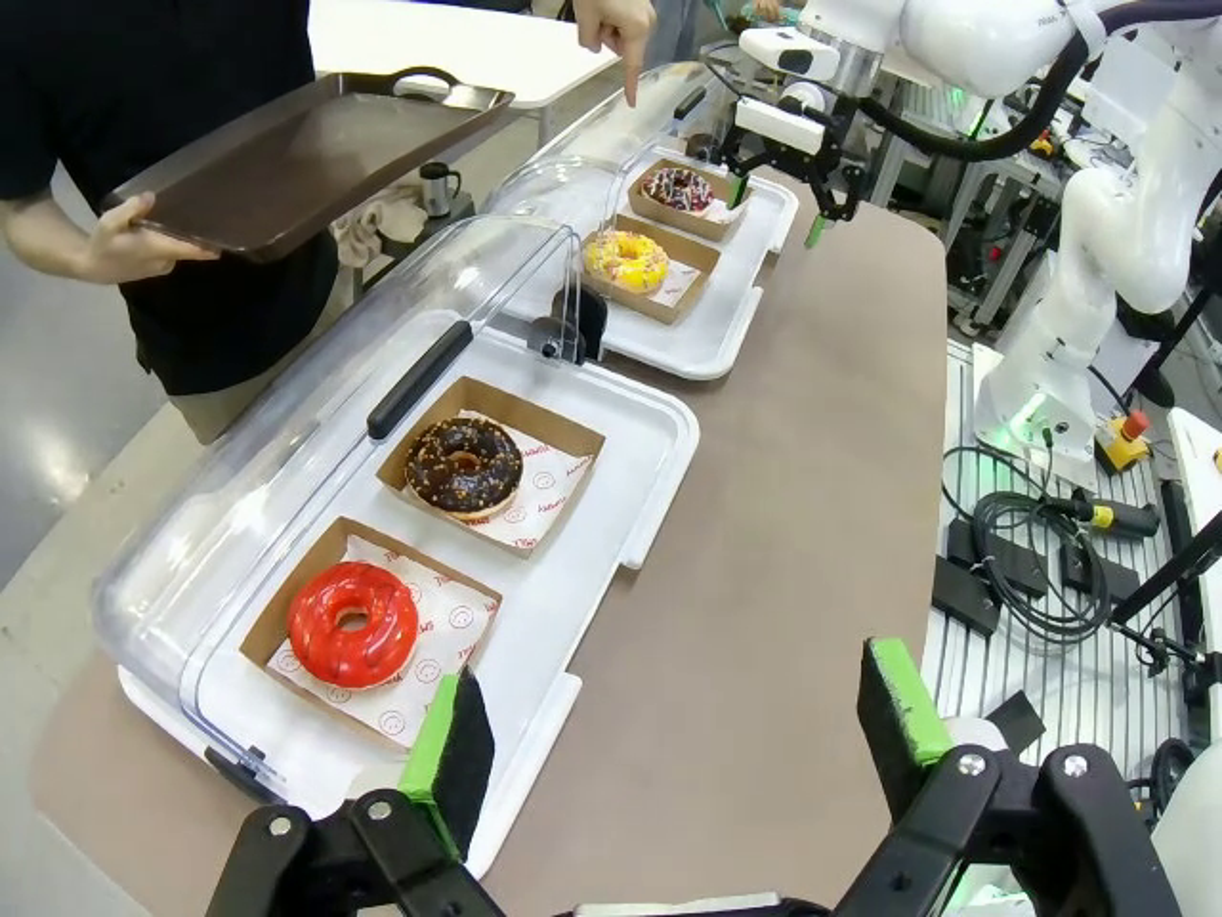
Let me know the depth of the chocolate donut at (464, 463). 536 mm, roughly.
Let me know the depth of the red donut at (363, 658). 421 mm, roughly.
how wide the chocolate donut at (464, 463) is? 87 mm, roughly.
